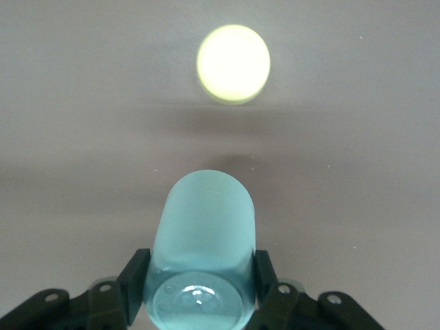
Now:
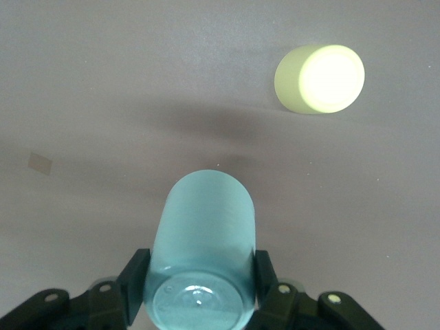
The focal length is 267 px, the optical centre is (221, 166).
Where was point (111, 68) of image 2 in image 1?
[26, 82]
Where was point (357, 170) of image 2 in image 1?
[304, 159]
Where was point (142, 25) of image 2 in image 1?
[49, 33]
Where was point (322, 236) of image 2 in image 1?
[279, 234]
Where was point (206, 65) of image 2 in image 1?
[123, 67]
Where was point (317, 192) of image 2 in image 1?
[265, 188]
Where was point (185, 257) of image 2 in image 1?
moved
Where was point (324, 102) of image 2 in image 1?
[230, 90]
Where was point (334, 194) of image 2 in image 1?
[284, 187]
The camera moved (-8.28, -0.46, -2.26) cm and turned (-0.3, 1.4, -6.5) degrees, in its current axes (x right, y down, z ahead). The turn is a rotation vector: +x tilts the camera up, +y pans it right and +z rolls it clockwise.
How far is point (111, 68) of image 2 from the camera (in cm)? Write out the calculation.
Match in image 1: (26, 82)
Lens distortion: small
With the camera's turn undone = (26, 82) rotated by (0.3, -1.4, 6.5) degrees = (27, 57)
Disparity in x = 27 − 111 = -84 px
Pixels from centre = 27 − 221 = -194 px
Depth = (focal length × move right − pixels from centre × move ahead) ÷ disparity = (267 × (-8.28) − (-194) × (-2.26)) ÷ (-84) = (-2210.76 − 438.44) ÷ (-84) = -2649.2 ÷ (-84) = 31.5 cm
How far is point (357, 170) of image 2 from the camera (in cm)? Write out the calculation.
Match in image 1: (304, 159)
Lens distortion: small
With the camera's turn undone = (304, 159) rotated by (0.3, -1.4, 6.5) degrees = (297, 167)
Disparity in x = 297 − 357 = -60 px
Pixels from centre = 297 − 221 = 76 px
Depth = (focal length × move right − pixels from centre × move ahead) ÷ disparity = (267 × (-8.28) − 76 × (-2.26)) ÷ (-60) = (-2210.76 − (-171.76)) ÷ (-60) = -2039 ÷ (-60) = 34.0 cm
